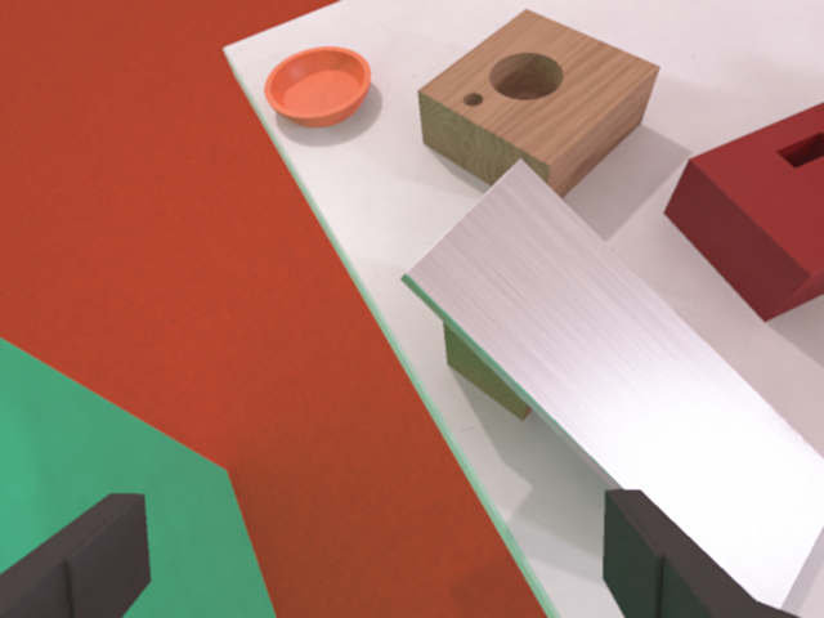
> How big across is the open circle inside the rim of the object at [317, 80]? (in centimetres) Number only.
7
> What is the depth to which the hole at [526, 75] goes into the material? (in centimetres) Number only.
3
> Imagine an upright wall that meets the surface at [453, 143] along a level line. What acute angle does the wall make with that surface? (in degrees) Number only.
0
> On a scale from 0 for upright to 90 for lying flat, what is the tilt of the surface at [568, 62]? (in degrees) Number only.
89
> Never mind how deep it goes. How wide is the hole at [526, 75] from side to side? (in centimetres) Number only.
5
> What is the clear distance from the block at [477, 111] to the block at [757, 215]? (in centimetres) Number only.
5
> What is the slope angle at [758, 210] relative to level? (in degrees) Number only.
0
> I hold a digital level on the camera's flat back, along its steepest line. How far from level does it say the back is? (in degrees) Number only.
30
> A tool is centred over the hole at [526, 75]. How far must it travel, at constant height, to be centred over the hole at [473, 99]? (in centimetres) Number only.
4
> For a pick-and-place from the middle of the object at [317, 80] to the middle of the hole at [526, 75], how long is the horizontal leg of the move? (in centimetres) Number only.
15
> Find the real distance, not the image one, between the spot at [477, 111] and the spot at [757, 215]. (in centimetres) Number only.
16
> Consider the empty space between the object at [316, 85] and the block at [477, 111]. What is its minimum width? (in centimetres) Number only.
5
